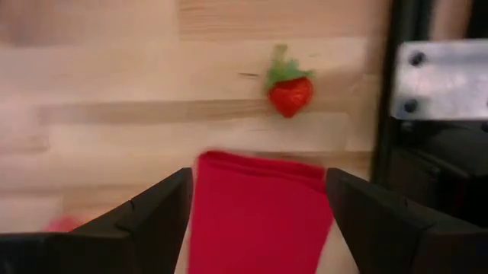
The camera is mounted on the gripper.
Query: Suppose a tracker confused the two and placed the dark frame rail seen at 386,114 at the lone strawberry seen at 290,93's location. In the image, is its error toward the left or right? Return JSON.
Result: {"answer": "left"}
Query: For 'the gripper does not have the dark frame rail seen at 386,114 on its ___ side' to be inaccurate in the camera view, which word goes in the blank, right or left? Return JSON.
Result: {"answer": "right"}
